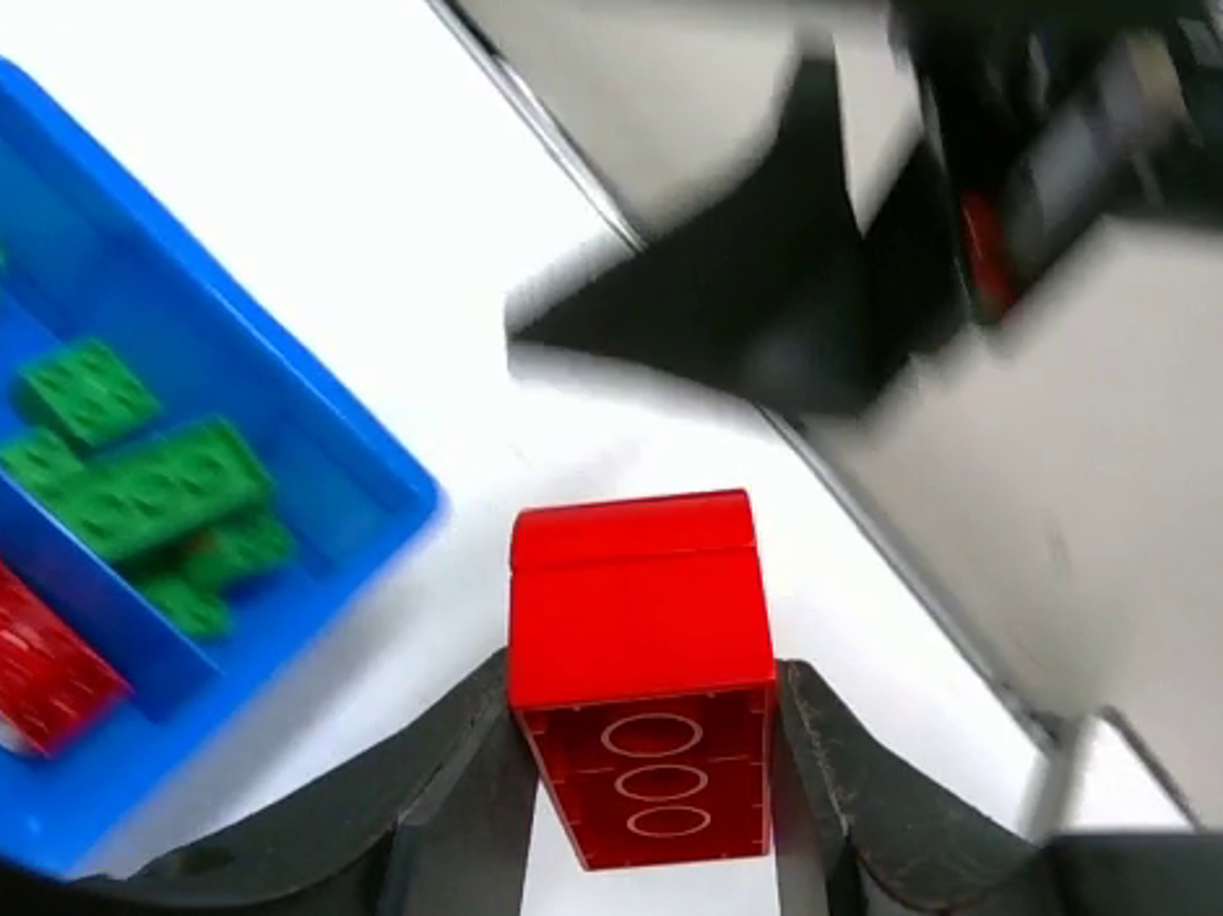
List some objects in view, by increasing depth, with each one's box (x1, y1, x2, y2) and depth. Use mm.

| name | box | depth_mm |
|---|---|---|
| green toy brick | [47, 419, 273, 565] | 323 |
| green toy brick | [135, 572, 232, 640] | 345 |
| green toy brick | [16, 338, 161, 450] | 347 |
| green toy brick | [182, 510, 294, 591] | 354 |

